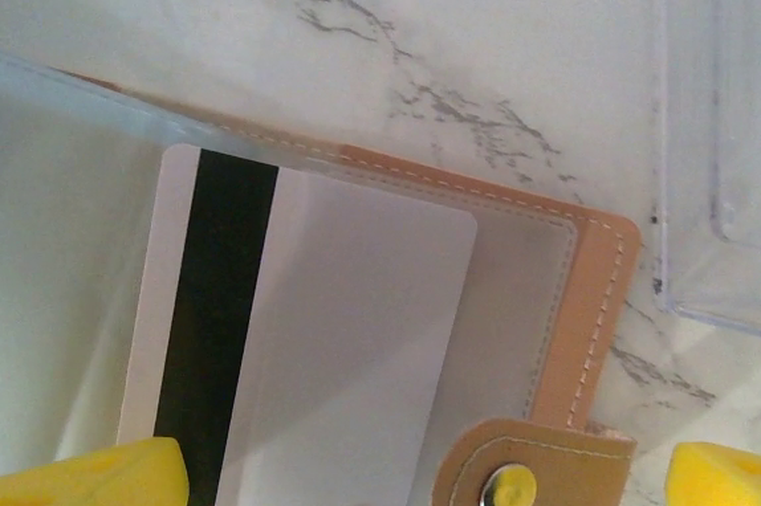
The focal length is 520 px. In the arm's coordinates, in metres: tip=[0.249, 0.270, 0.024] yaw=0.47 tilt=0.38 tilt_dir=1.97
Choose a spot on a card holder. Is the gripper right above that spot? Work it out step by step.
Card holder: at (552, 262)
Where the gripper would land: (427, 467)
Error right in the image ≈ 0.024 m
Error up in the image ≈ 0.037 m
Image right, in the arm's axes = (cos(yaw), sin(yaw)) = (cos(0.47), sin(0.47)) = (0.892, 0.453)
Image up, in the arm's axes = (-sin(yaw), cos(yaw)) = (-0.453, 0.892)
Move = error right × image right + error up × image up = 0.024 × (0.892, 0.453) + 0.037 × (-0.453, 0.892) = (0.005, 0.044) m
Target = tip + move = (0.249, 0.270) + (0.005, 0.044) = (0.254, 0.314) m
Distance to move = √(0.005² + 0.044²) = 0.044 m
Lined up (within 0.02 m)? 0.044 ≥ 0.02, so no
